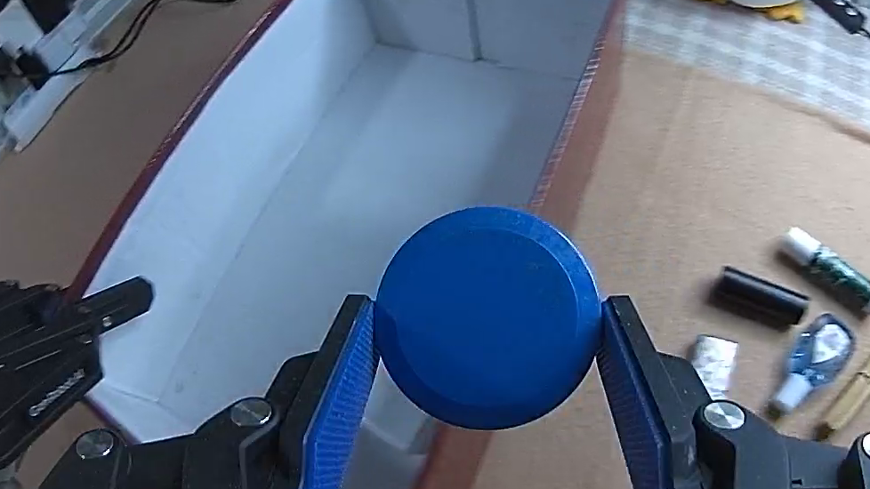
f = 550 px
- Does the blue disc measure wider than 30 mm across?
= yes
